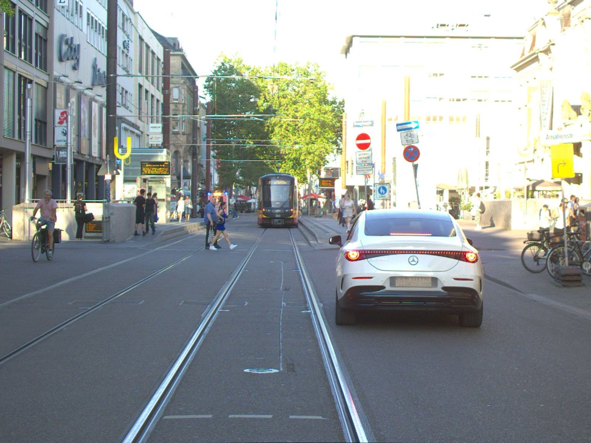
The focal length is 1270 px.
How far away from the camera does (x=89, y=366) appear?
38.7 feet

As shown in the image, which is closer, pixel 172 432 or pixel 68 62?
pixel 172 432

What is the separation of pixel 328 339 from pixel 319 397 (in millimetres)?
4400

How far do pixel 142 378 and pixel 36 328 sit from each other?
451 cm

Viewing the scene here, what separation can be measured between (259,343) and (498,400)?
4.43 meters

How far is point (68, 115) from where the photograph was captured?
73192mm

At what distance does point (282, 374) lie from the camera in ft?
37.4

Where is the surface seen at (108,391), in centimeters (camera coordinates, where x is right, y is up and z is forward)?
(-153, -137, 1032)

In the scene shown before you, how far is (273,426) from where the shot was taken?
28.6 feet

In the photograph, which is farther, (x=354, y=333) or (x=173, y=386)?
(x=354, y=333)

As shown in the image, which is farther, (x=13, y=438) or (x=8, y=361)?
(x=8, y=361)

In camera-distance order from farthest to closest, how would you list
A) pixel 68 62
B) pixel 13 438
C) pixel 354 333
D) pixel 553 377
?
pixel 68 62 → pixel 354 333 → pixel 553 377 → pixel 13 438

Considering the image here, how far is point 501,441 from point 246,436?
167 cm

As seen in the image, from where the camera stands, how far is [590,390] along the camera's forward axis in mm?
10645

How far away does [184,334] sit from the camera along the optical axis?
48.7ft

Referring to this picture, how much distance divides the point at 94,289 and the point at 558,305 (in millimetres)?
7989

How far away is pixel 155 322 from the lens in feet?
53.2

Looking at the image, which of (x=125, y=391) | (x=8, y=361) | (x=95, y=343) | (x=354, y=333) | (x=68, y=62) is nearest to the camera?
(x=125, y=391)

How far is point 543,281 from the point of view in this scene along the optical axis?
25.0 metres

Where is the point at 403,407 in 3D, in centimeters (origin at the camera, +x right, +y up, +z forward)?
(83, -142, 970)

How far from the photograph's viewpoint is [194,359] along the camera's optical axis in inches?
494

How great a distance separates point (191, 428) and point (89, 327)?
280 inches

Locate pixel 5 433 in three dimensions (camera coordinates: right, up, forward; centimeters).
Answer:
(-189, -138, 827)
